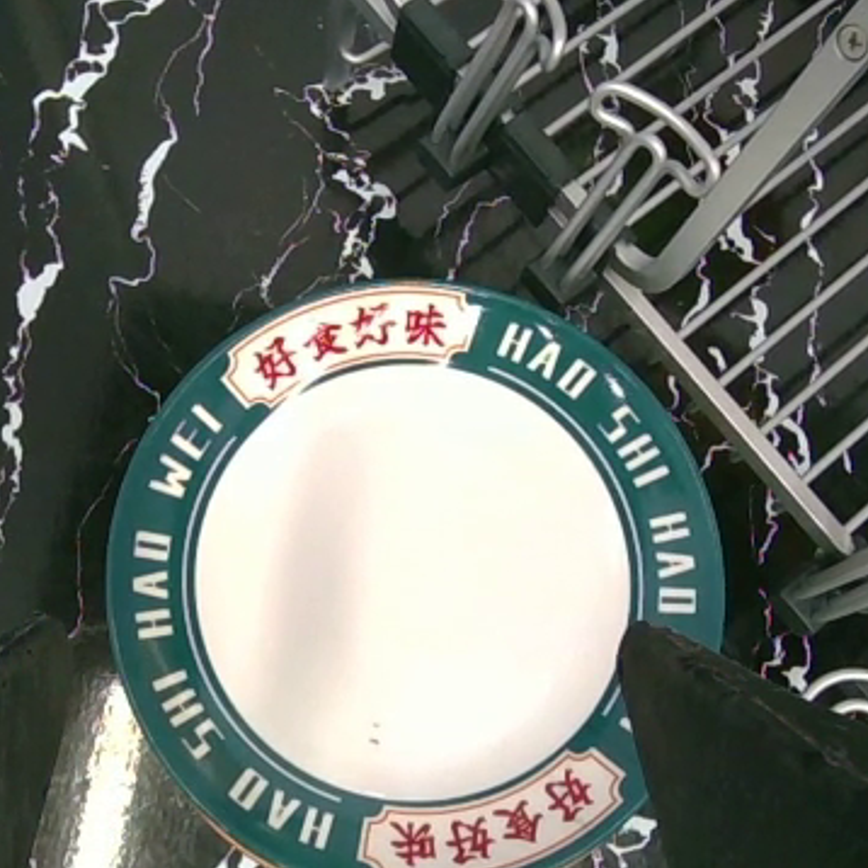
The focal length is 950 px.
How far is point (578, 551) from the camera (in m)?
0.32
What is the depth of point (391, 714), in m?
0.31
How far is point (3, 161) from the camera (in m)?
0.40
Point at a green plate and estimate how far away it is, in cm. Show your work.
Pixel: (401, 517)
Edges: (279, 867), (538, 308)
Apparent size = sqrt((538 - 279)^2 + (867 - 308)^2) = 616 px
Actual size ≈ 19.9 cm
Distance from the camera = focal length * actual size / apparent size = 950 * 19.9 / 616 = 30.7 cm
